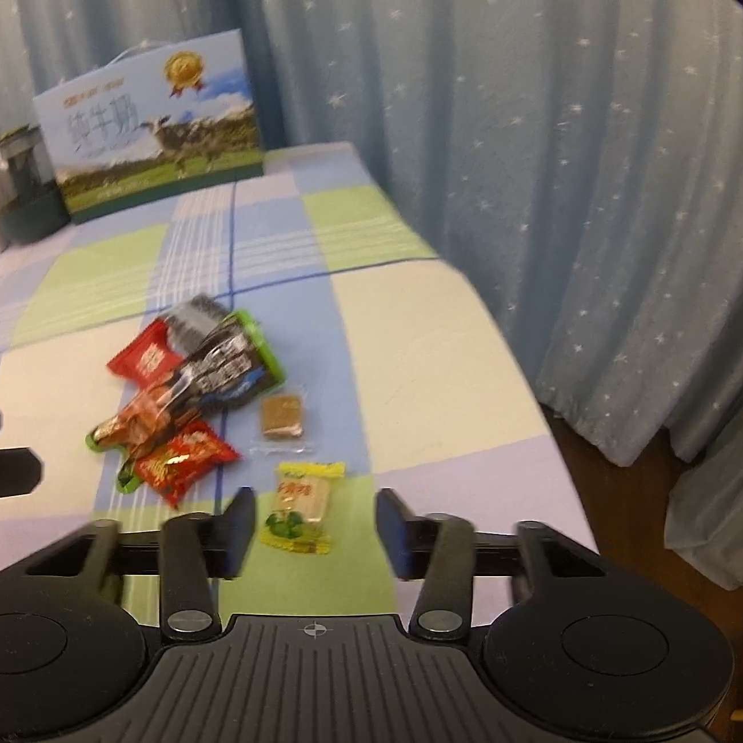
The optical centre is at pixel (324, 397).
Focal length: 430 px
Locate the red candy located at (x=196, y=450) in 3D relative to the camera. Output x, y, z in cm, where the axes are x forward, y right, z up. (20.6, -5.9, -2.7)
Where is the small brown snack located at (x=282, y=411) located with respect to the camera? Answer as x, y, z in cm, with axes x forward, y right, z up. (22.6, -1.7, -0.8)
